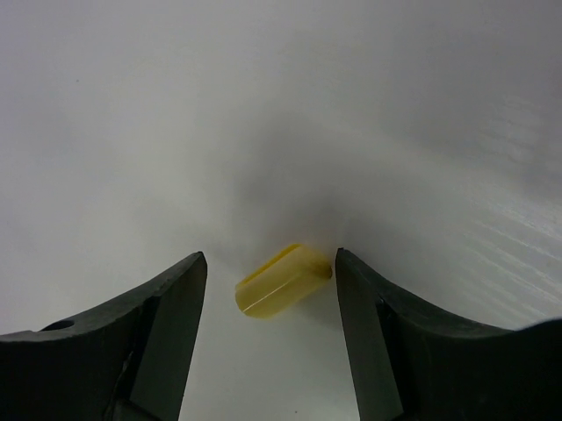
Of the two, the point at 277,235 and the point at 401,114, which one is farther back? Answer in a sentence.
That would be the point at 277,235.
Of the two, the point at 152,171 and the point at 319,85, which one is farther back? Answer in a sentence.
That would be the point at 152,171.
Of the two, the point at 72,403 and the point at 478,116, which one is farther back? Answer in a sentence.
That would be the point at 478,116.
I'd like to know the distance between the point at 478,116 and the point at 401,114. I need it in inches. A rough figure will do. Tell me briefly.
Best guess: 1 inch.
